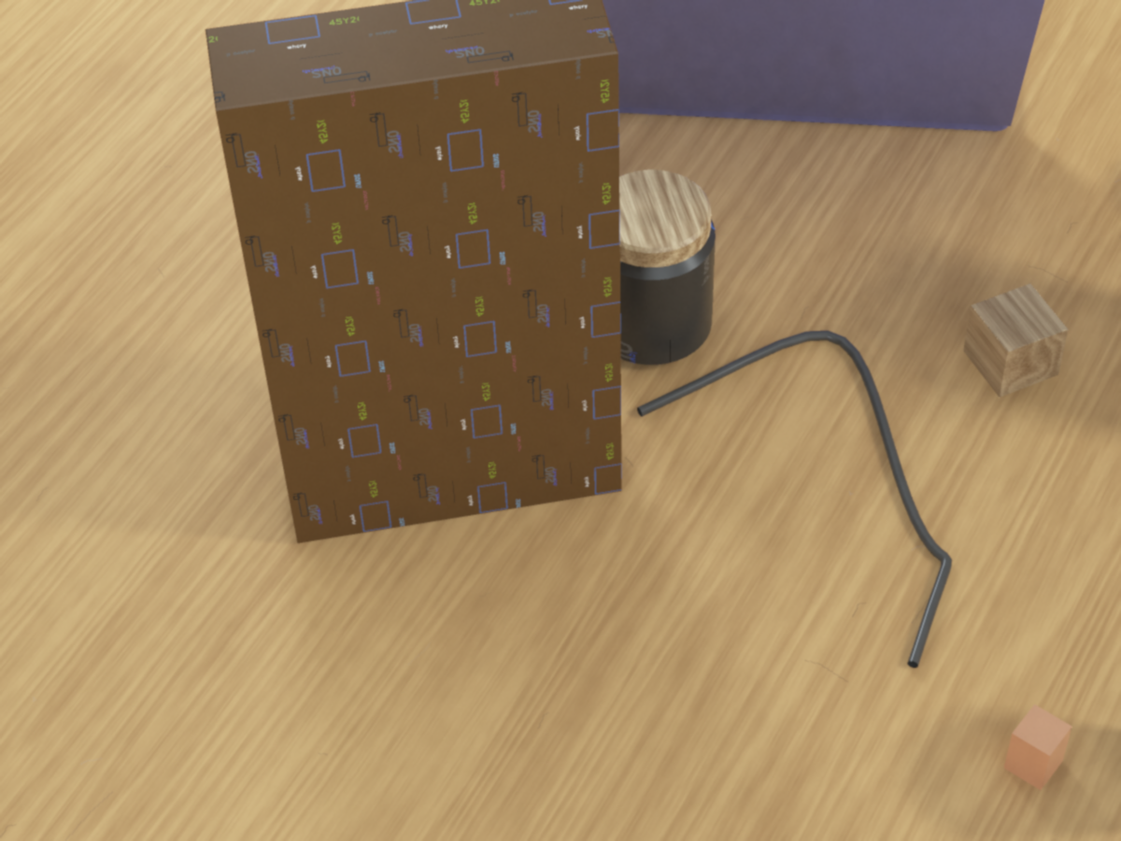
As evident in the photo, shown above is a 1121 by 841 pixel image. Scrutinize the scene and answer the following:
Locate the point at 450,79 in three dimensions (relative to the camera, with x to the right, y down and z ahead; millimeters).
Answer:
(-48, -149, 994)

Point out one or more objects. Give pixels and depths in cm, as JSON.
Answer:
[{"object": "laptop", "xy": [826, 60], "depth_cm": 135.1}, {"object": "jar", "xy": [664, 266], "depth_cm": 123.6}]

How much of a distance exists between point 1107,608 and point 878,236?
28.9 centimetres

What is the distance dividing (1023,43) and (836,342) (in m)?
0.205

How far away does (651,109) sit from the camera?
56.21 inches

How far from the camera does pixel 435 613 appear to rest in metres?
1.190

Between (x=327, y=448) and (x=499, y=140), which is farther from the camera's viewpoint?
(x=327, y=448)

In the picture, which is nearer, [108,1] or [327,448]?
[327,448]

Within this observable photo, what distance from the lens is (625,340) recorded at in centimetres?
127.9

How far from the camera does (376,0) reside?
151.2 cm

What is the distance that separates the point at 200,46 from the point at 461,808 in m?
0.602

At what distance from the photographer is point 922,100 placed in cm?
138.6

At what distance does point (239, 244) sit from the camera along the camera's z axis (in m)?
1.369

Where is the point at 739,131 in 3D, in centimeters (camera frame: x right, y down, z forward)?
(11.2, -18.1, 142.1)

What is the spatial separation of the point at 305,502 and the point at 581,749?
0.652 ft

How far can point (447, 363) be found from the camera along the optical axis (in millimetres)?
1134

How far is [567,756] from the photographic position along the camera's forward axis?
3.715 ft

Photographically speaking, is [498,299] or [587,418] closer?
[498,299]
